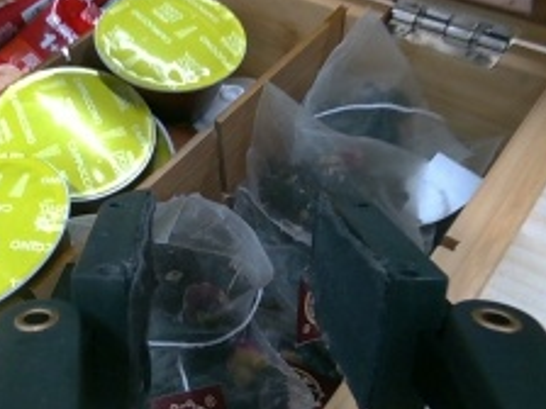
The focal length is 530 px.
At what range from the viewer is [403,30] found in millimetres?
181

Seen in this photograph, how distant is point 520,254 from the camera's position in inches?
8.49

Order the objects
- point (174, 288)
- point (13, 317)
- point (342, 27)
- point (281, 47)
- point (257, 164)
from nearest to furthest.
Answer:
point (13, 317)
point (174, 288)
point (257, 164)
point (342, 27)
point (281, 47)

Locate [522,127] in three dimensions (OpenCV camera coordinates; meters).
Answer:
(0.064, -0.020, 0.150)

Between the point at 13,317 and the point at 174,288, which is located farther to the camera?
the point at 174,288

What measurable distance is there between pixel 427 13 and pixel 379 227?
11.5 centimetres

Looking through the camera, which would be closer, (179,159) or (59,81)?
(179,159)

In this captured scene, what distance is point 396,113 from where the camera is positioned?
0.540ft

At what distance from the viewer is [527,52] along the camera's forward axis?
0.17 m

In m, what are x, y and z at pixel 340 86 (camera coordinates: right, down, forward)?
(0.020, -0.036, 0.166)

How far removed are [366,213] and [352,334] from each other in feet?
0.07

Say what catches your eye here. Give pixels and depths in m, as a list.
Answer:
- tea bag (208, 271): 0.125 m

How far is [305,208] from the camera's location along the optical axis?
0.475 feet

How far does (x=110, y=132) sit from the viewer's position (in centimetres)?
16.1

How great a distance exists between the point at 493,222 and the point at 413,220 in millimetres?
21

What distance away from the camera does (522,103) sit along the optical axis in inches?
6.72

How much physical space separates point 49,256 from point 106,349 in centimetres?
5.9

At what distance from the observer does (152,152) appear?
0.16 meters
